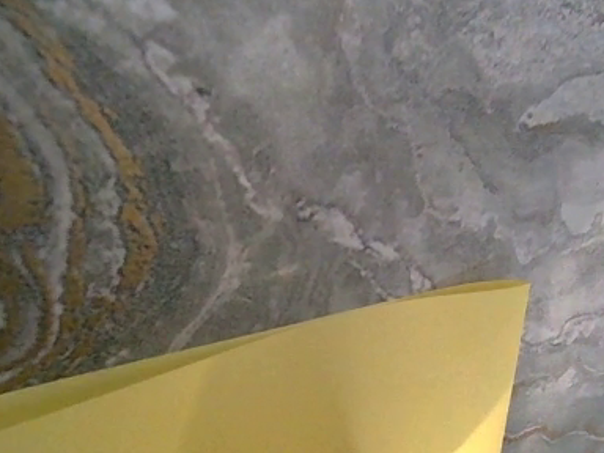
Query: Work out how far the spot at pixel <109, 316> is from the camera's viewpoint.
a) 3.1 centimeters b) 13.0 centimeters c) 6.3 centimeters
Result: c) 6.3 centimeters
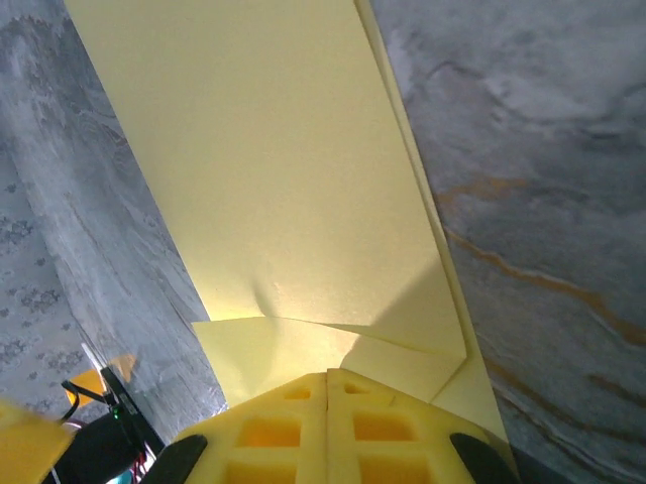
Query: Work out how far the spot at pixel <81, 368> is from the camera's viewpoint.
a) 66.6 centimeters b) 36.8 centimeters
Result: a) 66.6 centimeters
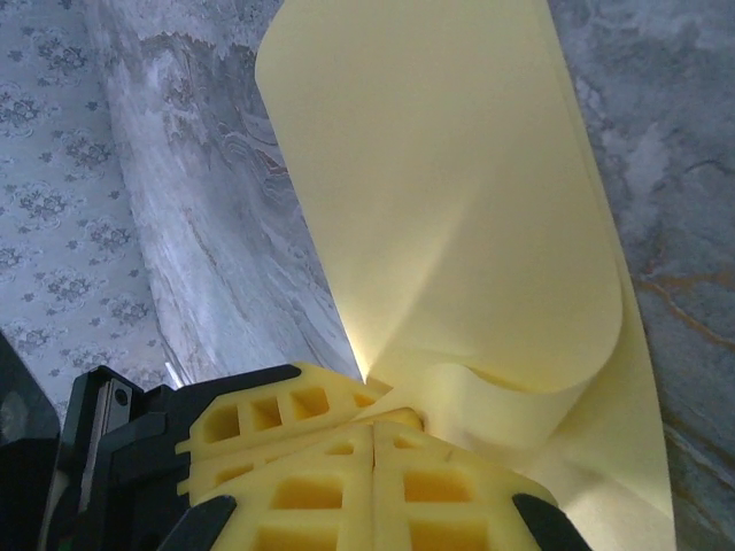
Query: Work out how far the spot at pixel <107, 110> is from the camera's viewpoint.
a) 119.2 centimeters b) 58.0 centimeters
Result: b) 58.0 centimeters
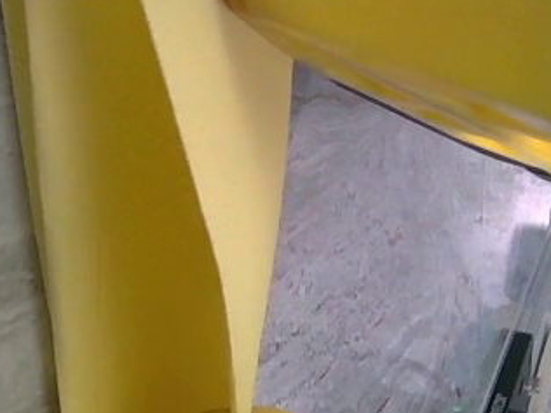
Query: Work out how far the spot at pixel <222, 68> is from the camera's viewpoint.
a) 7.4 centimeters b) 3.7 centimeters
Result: a) 7.4 centimeters
